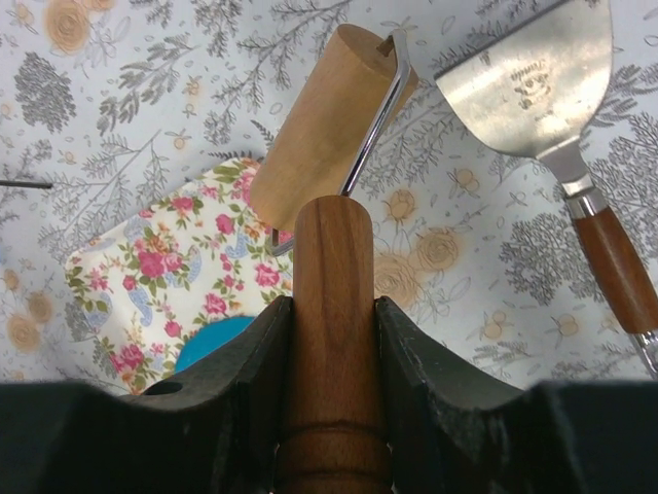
range to the pale drum at pixel (333, 124) (m):
0.177
relative depth the brown wooden handle at pixel (618, 270) wrt the spot at pixel (317, 173) (m):
0.057
the spot at pixel (629, 213) observed depth (m):
0.263
the spot at pixel (82, 207) compared to the spot at pixel (239, 365), nearer:
spot at pixel (239, 365)
point-to-point distance the pale drum at pixel (333, 124)–the brown wooden handle at pixel (618, 270) (m):
0.190
depth reading for the spot at pixel (218, 108) (m):
0.322
depth of the spot at pixel (260, 357) (m):
0.092
direct distance the spot at pixel (317, 173)–the spot at pixel (629, 213) (m):
0.199
